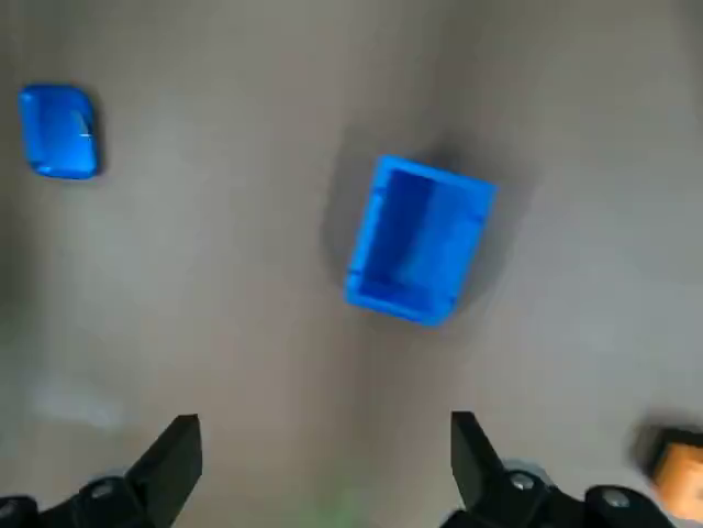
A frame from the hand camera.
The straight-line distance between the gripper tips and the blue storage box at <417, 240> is 367 millimeters.
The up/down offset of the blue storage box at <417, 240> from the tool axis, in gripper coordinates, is 44 millimeters up.
